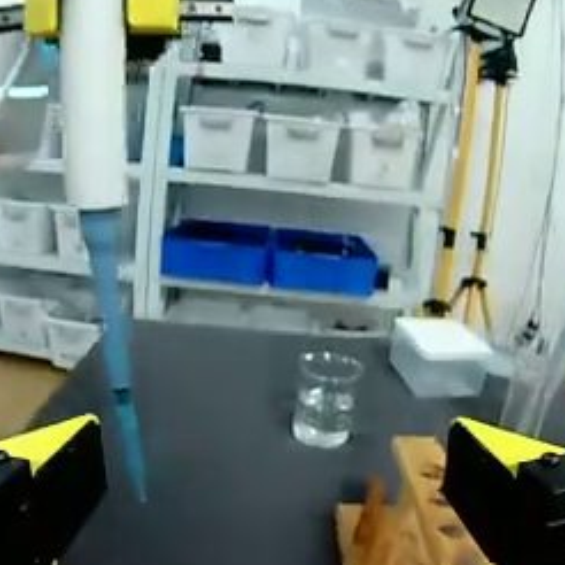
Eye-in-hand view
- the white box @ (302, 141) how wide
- I'd estimate 0.25 m.
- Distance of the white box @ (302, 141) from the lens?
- Estimated at 1.75 m.
